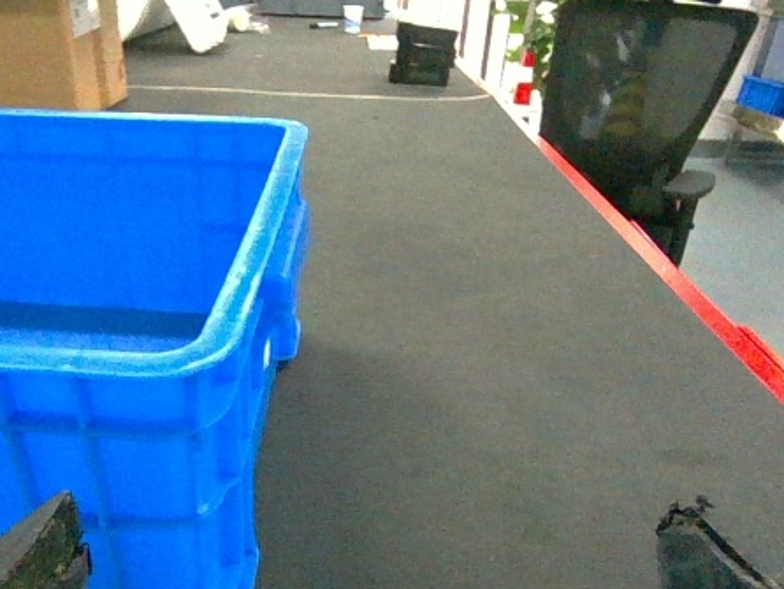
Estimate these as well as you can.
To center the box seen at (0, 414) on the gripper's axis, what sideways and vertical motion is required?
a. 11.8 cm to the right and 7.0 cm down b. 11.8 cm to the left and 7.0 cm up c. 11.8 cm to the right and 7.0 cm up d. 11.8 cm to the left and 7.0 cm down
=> d
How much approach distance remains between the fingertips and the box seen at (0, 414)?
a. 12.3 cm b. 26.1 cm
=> a
